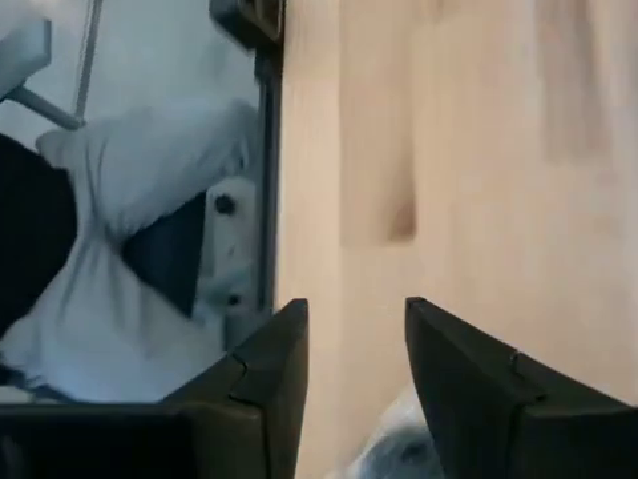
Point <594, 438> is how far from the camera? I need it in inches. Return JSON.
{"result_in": 1.8}

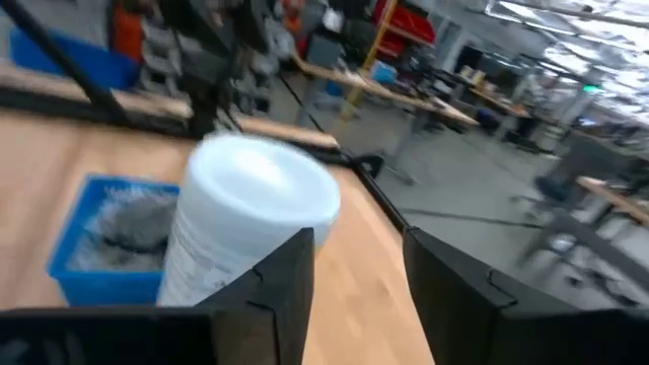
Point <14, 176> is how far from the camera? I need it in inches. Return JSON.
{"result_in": 15.8}

